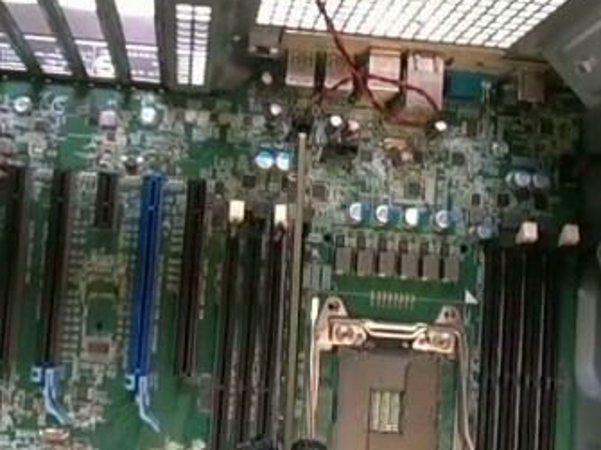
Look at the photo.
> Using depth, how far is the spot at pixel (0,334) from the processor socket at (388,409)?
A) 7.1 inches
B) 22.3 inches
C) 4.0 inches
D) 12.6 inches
A
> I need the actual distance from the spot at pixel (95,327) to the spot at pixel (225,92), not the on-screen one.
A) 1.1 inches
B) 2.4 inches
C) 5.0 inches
C
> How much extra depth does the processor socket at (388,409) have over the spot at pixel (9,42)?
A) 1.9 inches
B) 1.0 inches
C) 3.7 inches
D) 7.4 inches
A
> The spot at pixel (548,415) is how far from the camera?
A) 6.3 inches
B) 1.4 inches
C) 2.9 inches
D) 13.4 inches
D
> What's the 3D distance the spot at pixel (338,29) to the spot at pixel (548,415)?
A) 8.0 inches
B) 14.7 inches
A
